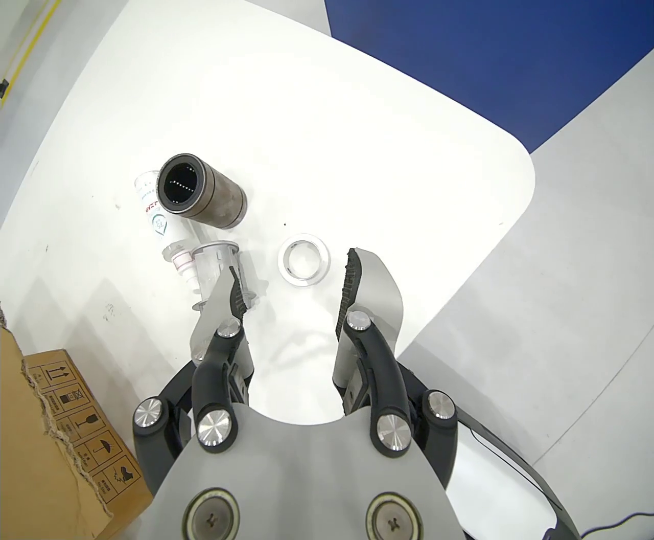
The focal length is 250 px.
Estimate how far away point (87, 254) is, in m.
0.32
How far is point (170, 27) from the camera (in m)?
0.30
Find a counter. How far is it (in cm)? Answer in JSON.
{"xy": [357, 128], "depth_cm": 23.1}
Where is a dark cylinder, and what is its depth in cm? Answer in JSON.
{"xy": [202, 189], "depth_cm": 19.2}
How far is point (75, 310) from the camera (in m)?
0.32
